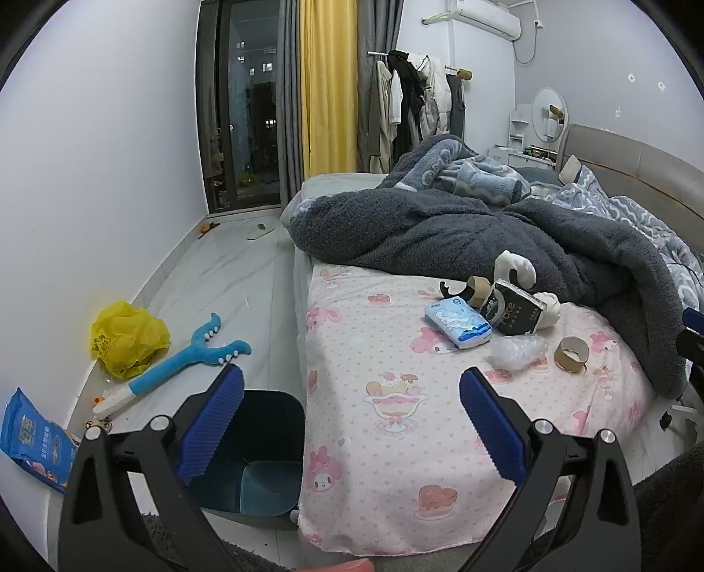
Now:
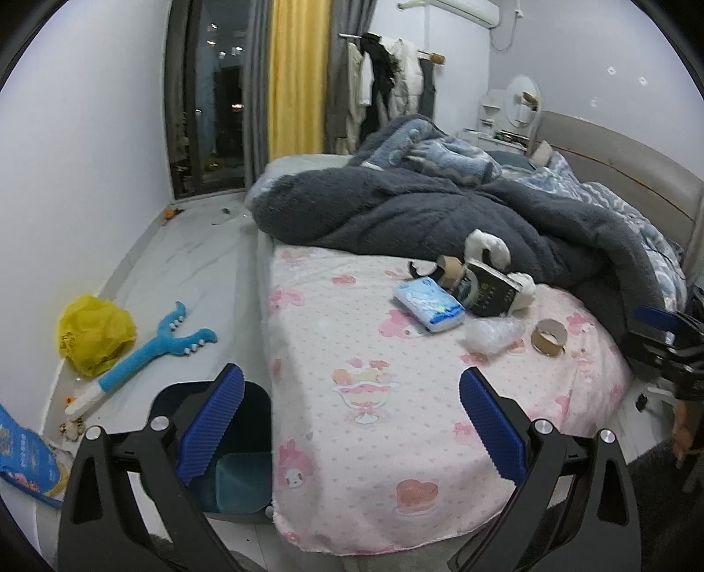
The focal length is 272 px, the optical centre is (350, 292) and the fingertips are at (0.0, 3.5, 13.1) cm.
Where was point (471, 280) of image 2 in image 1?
[498, 299]
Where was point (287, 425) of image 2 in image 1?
[320, 432]
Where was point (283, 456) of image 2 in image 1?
[314, 461]
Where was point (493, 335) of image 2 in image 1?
[517, 352]
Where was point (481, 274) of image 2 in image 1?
[507, 293]
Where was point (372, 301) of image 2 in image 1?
[405, 319]
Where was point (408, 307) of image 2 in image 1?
[439, 325]
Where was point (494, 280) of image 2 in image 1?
[520, 299]
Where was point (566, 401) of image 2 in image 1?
[584, 416]
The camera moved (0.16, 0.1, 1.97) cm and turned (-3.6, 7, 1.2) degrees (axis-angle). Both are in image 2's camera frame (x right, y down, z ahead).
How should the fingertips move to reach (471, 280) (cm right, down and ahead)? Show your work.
Match in image 1: (498, 299)
Lens distortion: too large to triangulate
Estimated depth ≈ 28.1 cm
Right of the camera ≈ 13.4 cm
Down from the camera ≈ -1.3 cm
From the fingertips = (right, down, depth) − fingertips = (13.4, -1.3, 28.1) − (0.0, 3.5, 13.1) = (13.4, -4.8, 15.0) cm
Between the fingers? no
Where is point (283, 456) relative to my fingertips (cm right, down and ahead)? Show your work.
Match in image 1: (314, 461)
Lens distortion: noticeable, but triangulation still works here
Corrected for the turn = (314, 461) rotated by (3.6, -7, -1.2) degrees = (285, 443)
Parallax in y = 443 − 456 = -13 px
Pixels from centre = 443 − 292 = 151 px
Depth = (focal length × move down − pixels from centre × move ahead) / parallax = (272 × 0.1 − 151 × 1.97) / (-13) = (27.2 − 297.47) / (-13) = -270.27 / (-13) = 20.8 cm
Right of the camera ≈ -6.1 cm
Down from the camera ≈ 14.8 cm
From the fingertips = (right, down, depth) − fingertips = (-6.1, 14.8, 20.8) − (0.0, 3.5, 13.1) = (-6.1, 11.3, 7.7) cm
Between the fingers? no
